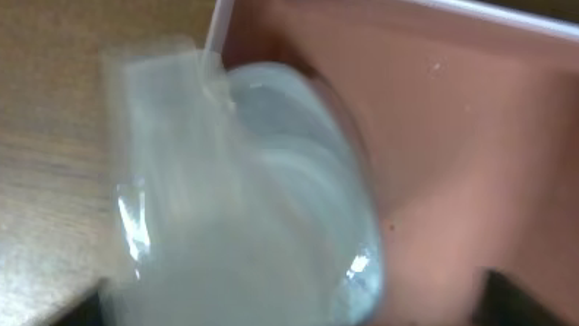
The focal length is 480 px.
1. How far off is the surface at <468, 323> from whoever took this picture in centimeters? Just the number.
23.5
2. Need to know if the surface at <230, 293> is further from the camera than the surface at <27, 47>. (yes/no)
no
3. How far is the surface at <113, 192> from where the picture was taken in centimeters? Just the number.
25.2
4. farther from camera: the surface at <323, 278> or the surface at <492, 88>?
surface at <492, 88>
5. The surface at <95, 230> is how far from the camera in centimeters? Just the number.
25.7
